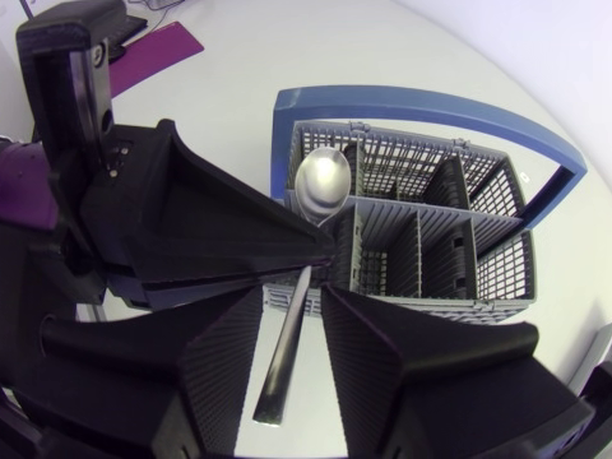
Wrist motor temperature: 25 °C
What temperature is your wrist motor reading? My wrist motor is reading 25 °C.
If you measured straight from the grey basket at 448,242 to the point at 437,241 with a ruler, what would you get? [centimetres] A rough figure will do. Answer in a sentence. The grey basket at 448,242 and the point at 437,241 are 2 cm apart.
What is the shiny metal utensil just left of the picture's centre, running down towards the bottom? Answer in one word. Spoon
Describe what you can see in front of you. A grey cutlery basket with several compartments and a blue frame sits on a white surface. Black gripper parts fill the left and bottom of the view, and a metal spoon is seen by the gripper fingers, with its bowl over the basket. Part of a purple object and some dark items are visible in the upper left.
Is the point at 147,297 or the spoon at 323,185 the nearer one? Answer in a sentence. Between the point at 147,297 and the spoon at 323,185, the one that comes first in depth is the point at 147,297.
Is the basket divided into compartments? Yes, it is.
